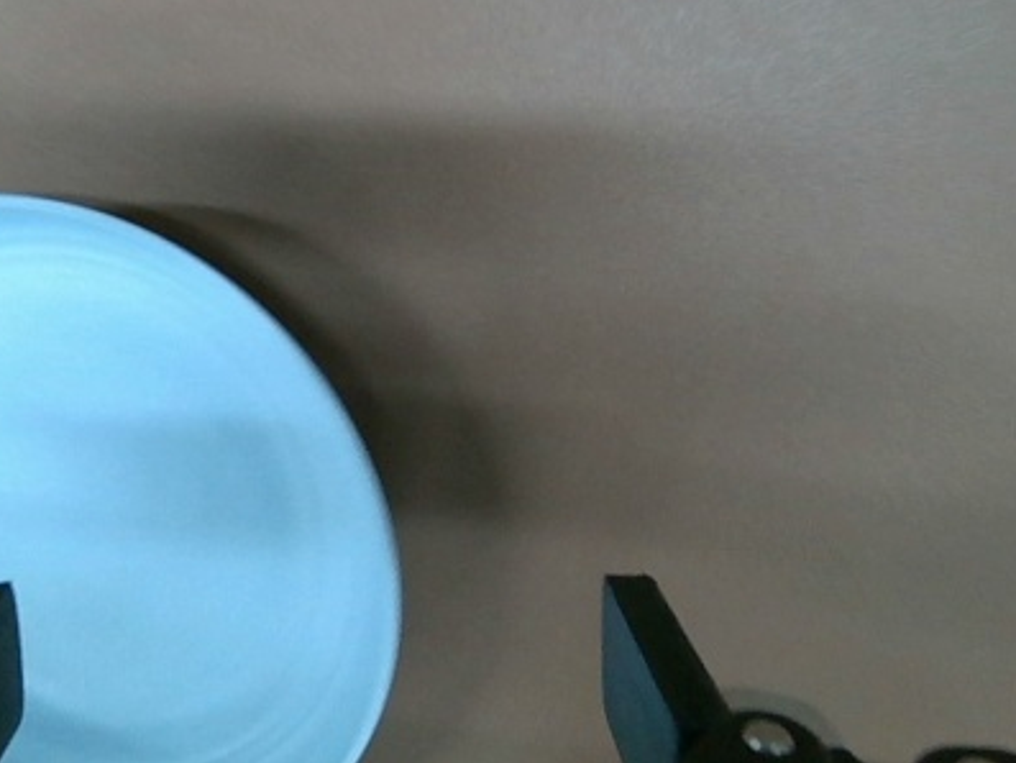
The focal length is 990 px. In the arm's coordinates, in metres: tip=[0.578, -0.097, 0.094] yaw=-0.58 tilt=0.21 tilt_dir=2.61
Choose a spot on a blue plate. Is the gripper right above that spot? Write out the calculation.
Blue plate: pixel (39, 515)
Spot straight below the gripper: (412, 412)
Offset right in the picture ≈ -0.107 m
Offset up in the picture ≈ -0.033 m
Picture right, in the arm's axes = (cos(yaw), sin(yaw)) = (cos(-0.58), sin(-0.58)) = (0.836, -0.548)
Picture up, in the arm's axes = (-sin(yaw), cos(yaw)) = (0.548, 0.836)
Move = offset right · picture right + offset up · picture up = -0.107 · (0.836, -0.548) + (-0.033) · (0.548, 0.836) = (-0.108, 0.031) m
Goal = tip + move = (0.578, -0.097) + (-0.108, 0.031) = (0.470, -0.066) m
Distance to move = √((-0.108)² + 0.031²) = 0.112 m
Lined up (within 0.02 m)? 0.112 ≥ 0.02, so no
